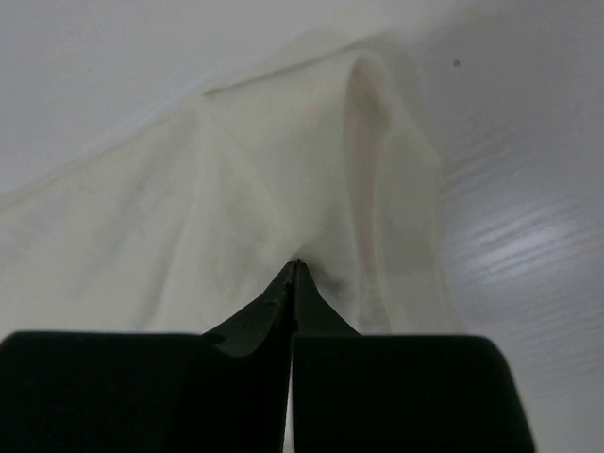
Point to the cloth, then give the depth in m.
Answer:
(189, 208), 0.150 m

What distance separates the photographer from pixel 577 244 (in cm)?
13.7

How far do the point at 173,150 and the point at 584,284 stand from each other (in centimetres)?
16.7

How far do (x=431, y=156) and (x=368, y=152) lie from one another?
23 millimetres

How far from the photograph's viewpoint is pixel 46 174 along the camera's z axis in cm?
15.2

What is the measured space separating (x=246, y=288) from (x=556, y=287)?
4.89 inches

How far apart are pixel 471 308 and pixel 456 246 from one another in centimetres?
2.8

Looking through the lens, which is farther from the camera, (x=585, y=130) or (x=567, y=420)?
(x=567, y=420)

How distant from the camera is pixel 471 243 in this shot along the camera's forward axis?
0.141 m

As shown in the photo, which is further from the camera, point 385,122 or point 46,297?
point 46,297

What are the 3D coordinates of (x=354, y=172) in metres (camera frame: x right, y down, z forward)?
(0.016, -0.019, 0.136)

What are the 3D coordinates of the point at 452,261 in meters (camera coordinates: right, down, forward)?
(0.056, 0.015, 0.145)

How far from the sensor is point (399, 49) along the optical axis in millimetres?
122

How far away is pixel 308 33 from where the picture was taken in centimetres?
12.4

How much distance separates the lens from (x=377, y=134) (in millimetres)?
132

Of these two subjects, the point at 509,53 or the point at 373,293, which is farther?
the point at 373,293

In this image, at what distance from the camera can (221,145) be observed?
0.458 ft

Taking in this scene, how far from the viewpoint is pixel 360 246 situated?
14.6 centimetres
